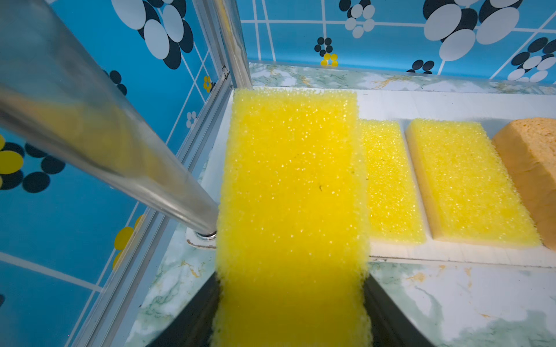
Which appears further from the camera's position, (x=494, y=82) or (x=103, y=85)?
(x=494, y=82)

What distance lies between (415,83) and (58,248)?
0.550 metres

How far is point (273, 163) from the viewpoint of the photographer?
0.092 m

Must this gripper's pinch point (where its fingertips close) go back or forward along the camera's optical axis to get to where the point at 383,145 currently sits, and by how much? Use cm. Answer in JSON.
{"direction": "forward", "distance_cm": 9.6}

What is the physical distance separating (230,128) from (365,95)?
218mm

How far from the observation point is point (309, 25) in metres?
0.391

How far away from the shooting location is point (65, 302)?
205mm

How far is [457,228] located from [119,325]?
35.2 cm

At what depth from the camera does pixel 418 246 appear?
16.2 centimetres

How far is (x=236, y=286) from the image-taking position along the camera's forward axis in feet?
0.263

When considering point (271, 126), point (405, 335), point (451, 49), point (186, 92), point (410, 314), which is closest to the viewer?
point (405, 335)

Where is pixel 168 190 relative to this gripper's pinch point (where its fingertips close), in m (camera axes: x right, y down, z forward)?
(-0.067, -0.035, 0.014)

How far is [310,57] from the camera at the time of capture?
1.440ft

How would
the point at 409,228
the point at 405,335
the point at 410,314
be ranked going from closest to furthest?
1. the point at 405,335
2. the point at 409,228
3. the point at 410,314

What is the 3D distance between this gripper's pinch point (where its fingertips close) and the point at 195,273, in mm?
167

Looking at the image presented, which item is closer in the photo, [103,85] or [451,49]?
[103,85]

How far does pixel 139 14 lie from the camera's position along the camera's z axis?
0.820 ft

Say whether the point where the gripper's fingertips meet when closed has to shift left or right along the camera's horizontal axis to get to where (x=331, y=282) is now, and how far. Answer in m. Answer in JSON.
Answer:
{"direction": "right", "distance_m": 0.017}

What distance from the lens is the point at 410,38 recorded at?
38.2cm

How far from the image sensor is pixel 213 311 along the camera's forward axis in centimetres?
7.7

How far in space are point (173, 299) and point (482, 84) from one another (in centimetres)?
58.7

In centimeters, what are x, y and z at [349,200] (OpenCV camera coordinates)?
(2.6, 1.7, 8.6)

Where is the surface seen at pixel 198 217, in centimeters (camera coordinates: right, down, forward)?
(-6.6, 3.8, 13.9)

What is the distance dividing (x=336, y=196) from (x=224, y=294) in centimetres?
6.0

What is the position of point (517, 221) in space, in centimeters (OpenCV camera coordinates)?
(17.6, 4.6, 15.1)

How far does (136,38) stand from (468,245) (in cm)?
41.7

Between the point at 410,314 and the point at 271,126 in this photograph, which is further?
the point at 410,314
